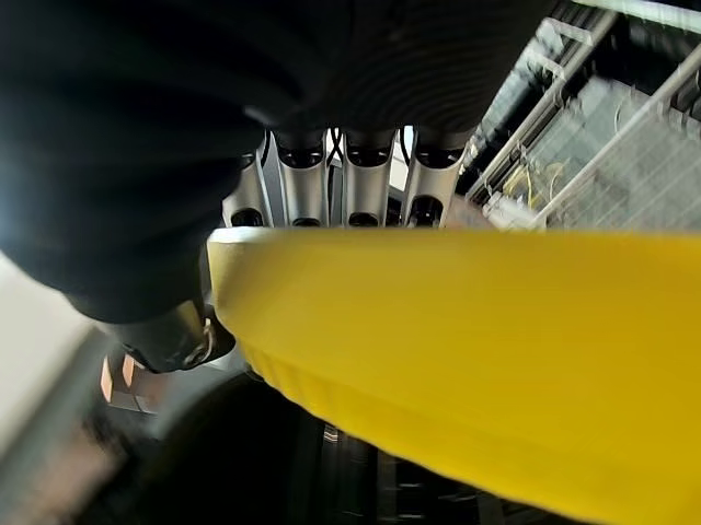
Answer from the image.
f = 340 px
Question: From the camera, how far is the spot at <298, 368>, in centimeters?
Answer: ~8 centimeters.

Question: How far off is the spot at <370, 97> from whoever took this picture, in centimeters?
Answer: ~7 centimeters.

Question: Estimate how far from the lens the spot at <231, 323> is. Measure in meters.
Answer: ~0.10 meters.

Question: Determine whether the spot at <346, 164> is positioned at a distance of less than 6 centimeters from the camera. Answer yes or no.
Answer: No.

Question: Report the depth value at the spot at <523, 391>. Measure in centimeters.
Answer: ~6 centimeters.

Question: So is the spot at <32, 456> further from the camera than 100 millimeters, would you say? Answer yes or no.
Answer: Yes.

